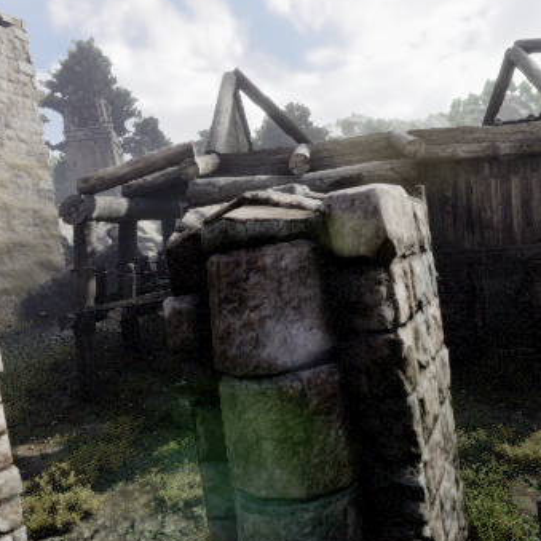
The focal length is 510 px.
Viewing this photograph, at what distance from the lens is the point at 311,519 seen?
237cm

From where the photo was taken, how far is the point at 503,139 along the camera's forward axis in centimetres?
1173

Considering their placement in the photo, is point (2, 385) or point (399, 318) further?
point (2, 385)

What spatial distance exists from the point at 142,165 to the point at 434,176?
6621mm

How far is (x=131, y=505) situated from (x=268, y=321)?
6.23 meters

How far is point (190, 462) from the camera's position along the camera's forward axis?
845 cm

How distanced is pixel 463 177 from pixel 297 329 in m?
10.8

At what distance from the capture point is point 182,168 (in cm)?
1042

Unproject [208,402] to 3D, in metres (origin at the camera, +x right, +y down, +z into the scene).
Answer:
(-0.34, 0.75, 2.92)

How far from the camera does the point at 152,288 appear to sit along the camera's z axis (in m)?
13.1

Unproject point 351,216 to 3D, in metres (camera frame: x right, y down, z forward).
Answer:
(0.39, -0.26, 2.40)

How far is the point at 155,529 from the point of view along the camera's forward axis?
6791mm

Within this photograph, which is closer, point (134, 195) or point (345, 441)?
point (345, 441)

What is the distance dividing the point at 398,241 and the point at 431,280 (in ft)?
3.32

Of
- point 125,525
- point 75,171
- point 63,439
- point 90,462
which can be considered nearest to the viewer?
point 125,525

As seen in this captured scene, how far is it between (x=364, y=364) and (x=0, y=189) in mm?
18098

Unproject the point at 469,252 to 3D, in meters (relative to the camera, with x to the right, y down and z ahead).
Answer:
(4.84, -0.42, 11.91)

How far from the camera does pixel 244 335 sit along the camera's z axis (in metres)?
2.42

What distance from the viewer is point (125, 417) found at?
9901mm

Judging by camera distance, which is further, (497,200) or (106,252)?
(106,252)

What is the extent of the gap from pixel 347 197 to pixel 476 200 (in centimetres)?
1062

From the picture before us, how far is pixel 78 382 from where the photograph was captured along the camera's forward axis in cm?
1111

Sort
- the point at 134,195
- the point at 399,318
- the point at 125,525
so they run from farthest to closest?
the point at 134,195 > the point at 125,525 > the point at 399,318
